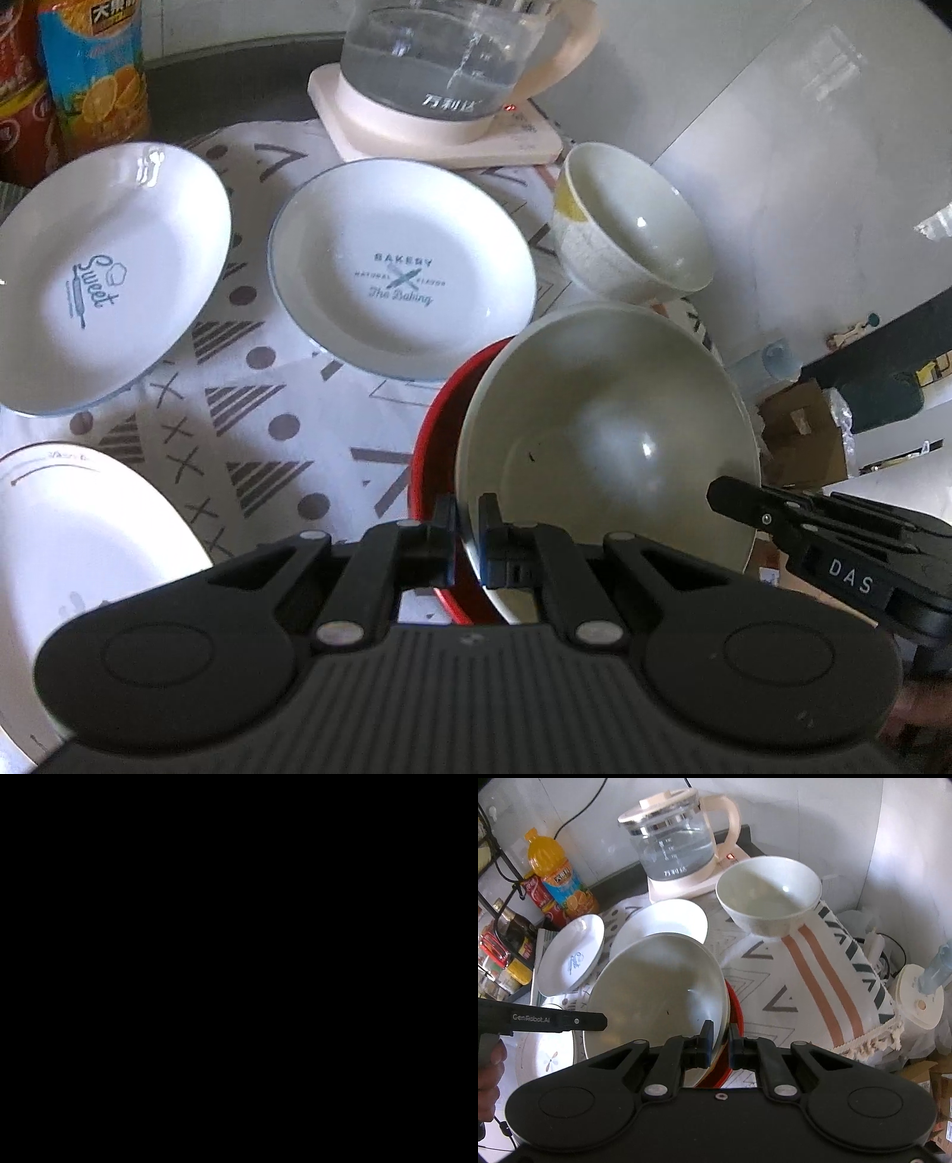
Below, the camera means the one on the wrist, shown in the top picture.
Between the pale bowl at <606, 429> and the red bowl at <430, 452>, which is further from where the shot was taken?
the pale bowl
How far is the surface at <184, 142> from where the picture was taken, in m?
0.26m
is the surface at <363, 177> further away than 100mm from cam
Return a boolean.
true
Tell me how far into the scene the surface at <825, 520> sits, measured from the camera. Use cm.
13cm
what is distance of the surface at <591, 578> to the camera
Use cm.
8cm
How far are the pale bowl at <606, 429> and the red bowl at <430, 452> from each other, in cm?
10cm
